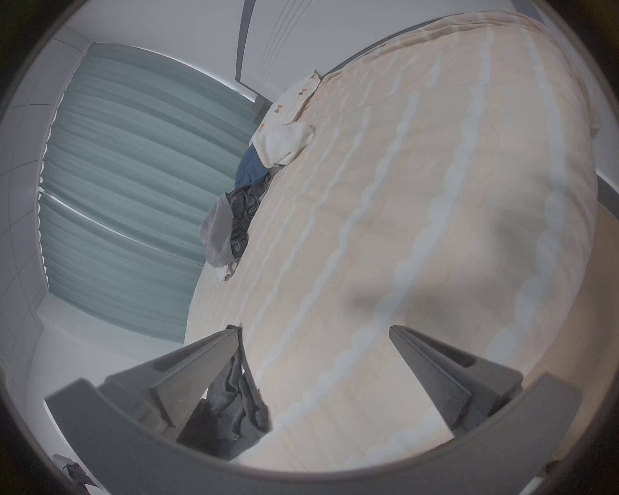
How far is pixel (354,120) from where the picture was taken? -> 23.7 cm.
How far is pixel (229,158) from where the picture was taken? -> 133.2 cm.
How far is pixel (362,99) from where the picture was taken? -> 24.4 cm.
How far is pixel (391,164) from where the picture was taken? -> 15.0 cm.
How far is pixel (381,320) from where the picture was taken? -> 11.0 cm.
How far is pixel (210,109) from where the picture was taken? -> 104.7 cm.
